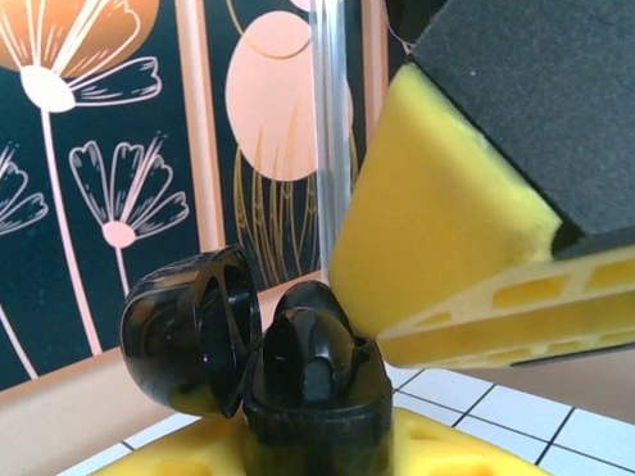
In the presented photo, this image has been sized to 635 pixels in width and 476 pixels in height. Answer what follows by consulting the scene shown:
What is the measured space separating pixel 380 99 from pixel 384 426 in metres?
0.782

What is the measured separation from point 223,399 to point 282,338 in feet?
0.038

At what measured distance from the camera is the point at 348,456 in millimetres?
62

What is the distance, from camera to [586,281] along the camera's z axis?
68 millimetres

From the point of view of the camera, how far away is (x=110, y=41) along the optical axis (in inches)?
22.20

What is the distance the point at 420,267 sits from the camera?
71mm

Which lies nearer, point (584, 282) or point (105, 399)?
point (584, 282)

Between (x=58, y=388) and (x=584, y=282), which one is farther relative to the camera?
(x=58, y=388)

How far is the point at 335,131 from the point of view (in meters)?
0.846

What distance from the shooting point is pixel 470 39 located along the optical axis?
2.55 inches

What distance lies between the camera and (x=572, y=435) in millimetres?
575

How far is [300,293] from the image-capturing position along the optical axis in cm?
8.6

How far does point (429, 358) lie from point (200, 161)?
1.994 feet

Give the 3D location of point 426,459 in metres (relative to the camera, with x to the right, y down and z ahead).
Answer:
(0.015, 0.032, 0.071)

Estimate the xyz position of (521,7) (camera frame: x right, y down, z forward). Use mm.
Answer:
(25, -28, 64)

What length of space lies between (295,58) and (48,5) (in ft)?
1.226

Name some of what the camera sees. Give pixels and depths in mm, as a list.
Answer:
- black earbud (305,350): 65 mm
- black case (313,436): 61 mm

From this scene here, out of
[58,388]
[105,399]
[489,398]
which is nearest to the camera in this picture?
[58,388]
